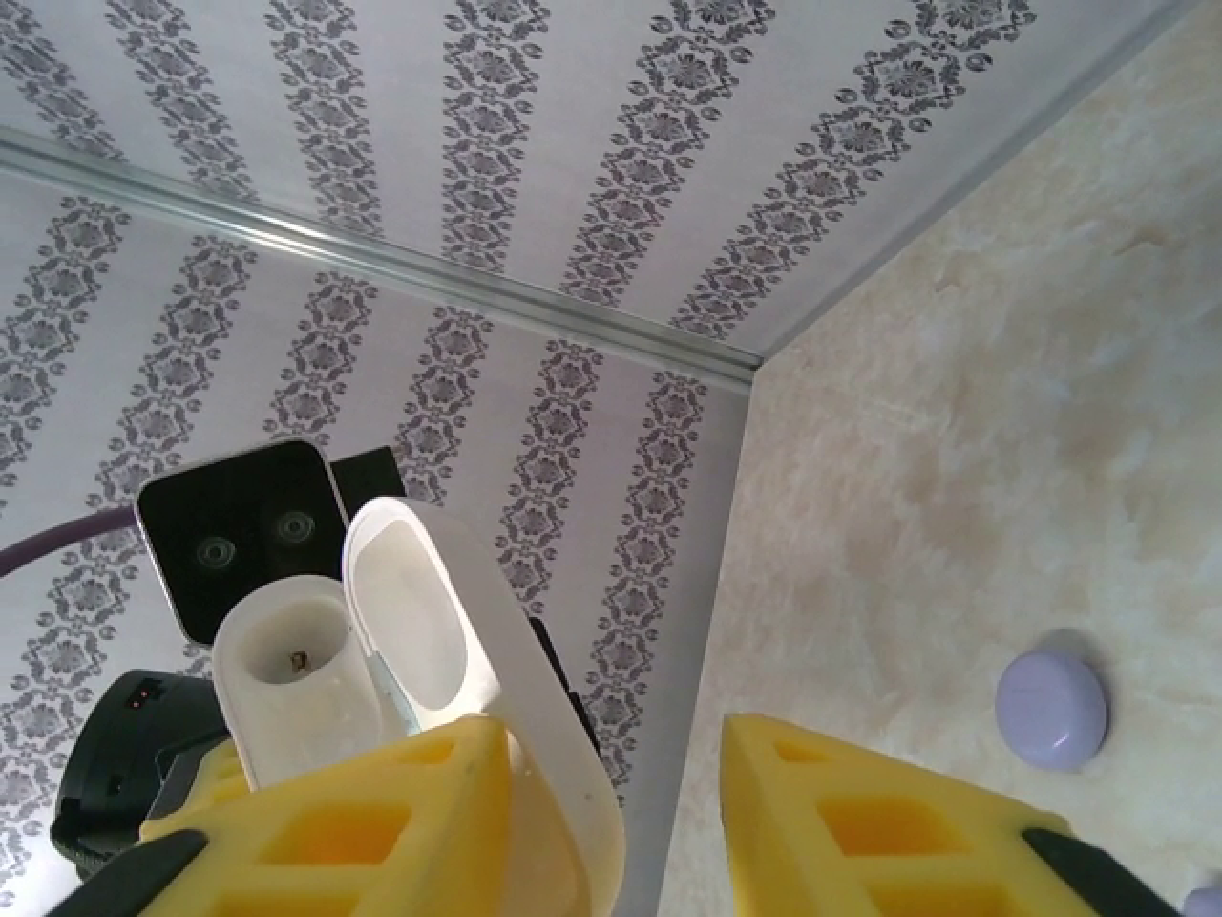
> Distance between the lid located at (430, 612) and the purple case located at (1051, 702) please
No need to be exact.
roughly 30 cm
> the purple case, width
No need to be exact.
roughly 5 cm
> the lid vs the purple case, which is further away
the purple case
